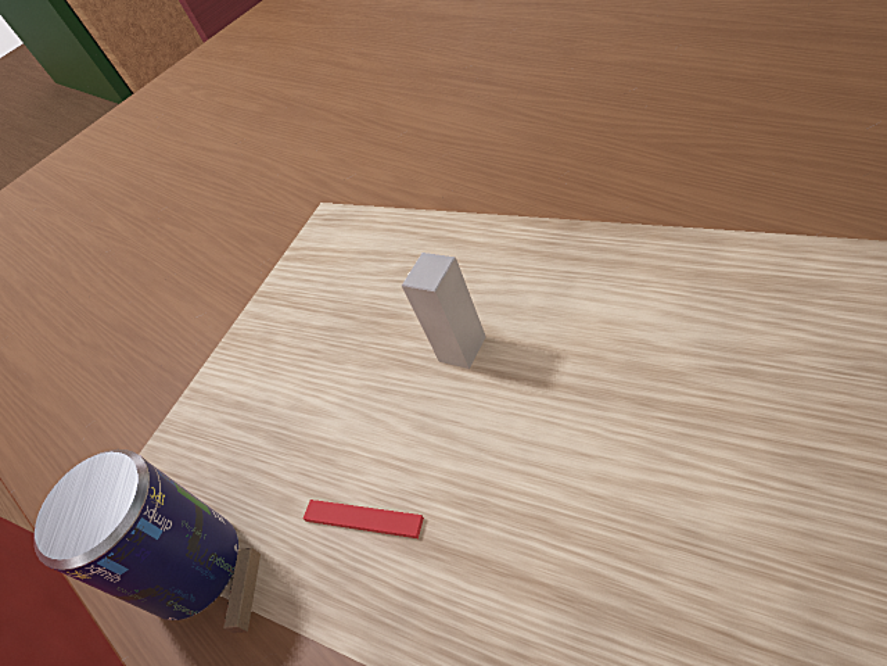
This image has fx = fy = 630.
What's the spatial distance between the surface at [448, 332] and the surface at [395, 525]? 5.4 in
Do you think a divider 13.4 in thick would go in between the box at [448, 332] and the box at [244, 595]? no
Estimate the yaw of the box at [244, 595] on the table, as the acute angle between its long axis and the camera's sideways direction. 89 deg
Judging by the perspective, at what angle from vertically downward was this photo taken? 42 deg
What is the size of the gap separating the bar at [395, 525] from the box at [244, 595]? 1.5 in
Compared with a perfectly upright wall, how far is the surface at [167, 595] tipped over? 0 deg
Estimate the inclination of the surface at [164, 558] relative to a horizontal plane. 90 deg
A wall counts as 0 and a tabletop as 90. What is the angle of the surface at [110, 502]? 90 deg
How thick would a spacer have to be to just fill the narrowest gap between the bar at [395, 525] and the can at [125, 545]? 1.9 in
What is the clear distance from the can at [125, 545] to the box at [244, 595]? 0.2 in
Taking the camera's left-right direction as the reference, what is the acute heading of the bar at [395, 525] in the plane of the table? 15 deg
